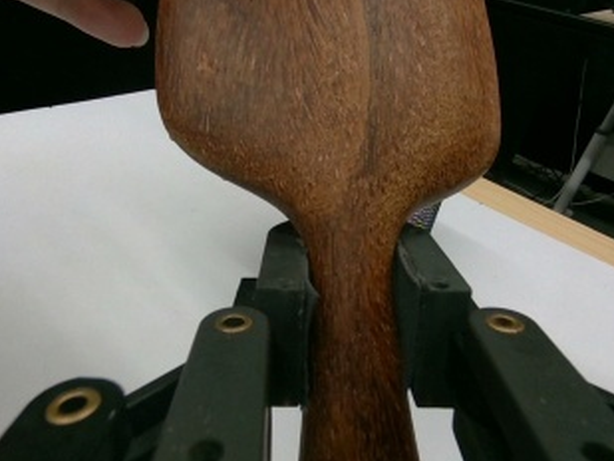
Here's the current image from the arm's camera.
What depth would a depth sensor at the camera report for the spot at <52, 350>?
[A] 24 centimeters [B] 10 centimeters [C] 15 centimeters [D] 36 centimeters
[A] 24 centimeters
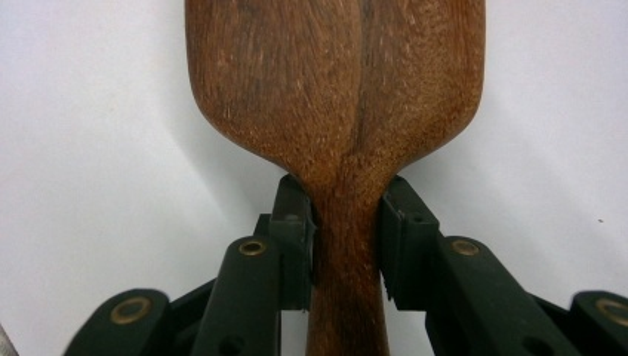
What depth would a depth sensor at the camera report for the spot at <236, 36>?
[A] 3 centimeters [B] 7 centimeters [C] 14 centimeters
[B] 7 centimeters
